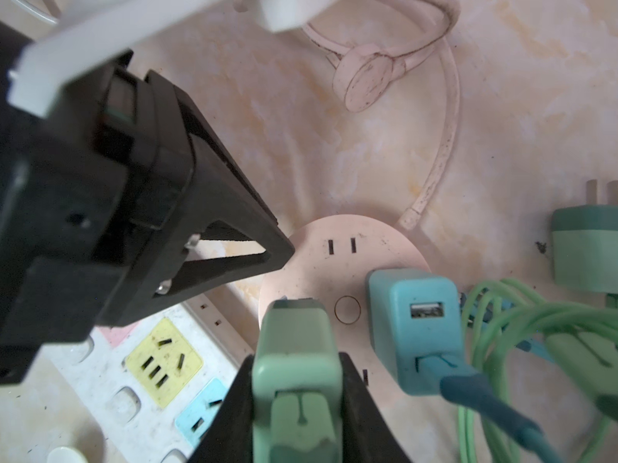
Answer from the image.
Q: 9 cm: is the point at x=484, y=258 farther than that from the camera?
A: Yes
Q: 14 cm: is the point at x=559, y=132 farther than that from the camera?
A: Yes
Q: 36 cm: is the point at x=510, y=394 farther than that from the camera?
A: No
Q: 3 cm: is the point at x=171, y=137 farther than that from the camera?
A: Yes
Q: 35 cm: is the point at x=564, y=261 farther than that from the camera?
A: No
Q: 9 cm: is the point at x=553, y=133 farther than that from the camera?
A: Yes
